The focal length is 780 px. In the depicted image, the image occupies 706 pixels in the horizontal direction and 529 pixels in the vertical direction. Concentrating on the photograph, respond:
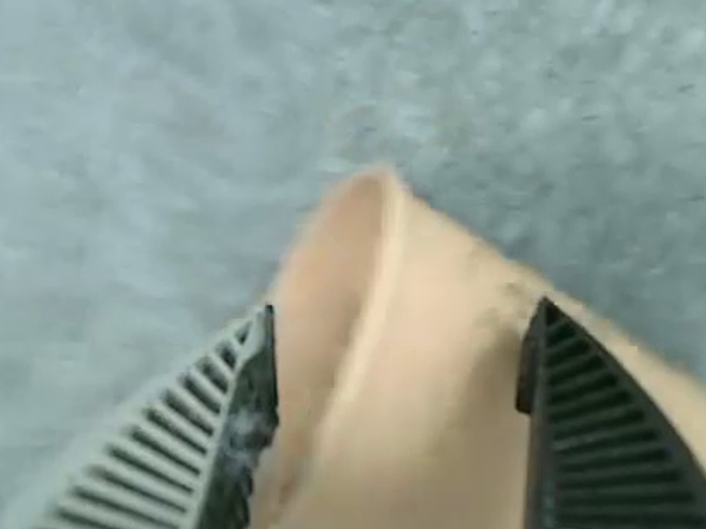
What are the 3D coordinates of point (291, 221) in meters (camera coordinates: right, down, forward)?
(-0.013, -0.009, 0.166)

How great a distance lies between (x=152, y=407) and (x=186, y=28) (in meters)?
0.090

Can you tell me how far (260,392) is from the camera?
115mm

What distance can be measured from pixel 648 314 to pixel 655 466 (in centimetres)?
9.1

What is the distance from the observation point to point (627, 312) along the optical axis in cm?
17.8

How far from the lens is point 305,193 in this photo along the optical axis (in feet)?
0.546

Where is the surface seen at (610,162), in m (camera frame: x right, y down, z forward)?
(0.058, -0.023, 0.174)

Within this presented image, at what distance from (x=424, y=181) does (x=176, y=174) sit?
0.053 metres

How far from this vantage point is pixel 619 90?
173 millimetres

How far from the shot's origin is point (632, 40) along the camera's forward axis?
173 mm

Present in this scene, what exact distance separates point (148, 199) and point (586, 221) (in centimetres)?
9.6

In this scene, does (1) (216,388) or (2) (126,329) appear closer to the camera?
(1) (216,388)

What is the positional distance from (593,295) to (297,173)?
2.85 inches

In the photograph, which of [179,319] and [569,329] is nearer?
[569,329]

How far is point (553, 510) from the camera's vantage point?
0.088 metres

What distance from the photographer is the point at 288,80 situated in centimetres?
16.4

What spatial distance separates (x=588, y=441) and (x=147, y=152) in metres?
0.106

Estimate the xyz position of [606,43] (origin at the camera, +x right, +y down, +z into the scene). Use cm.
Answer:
(5.7, -4.9, 17.2)

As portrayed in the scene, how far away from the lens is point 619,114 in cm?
17.4

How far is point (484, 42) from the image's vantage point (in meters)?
0.169

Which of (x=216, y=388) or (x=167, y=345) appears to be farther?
(x=167, y=345)
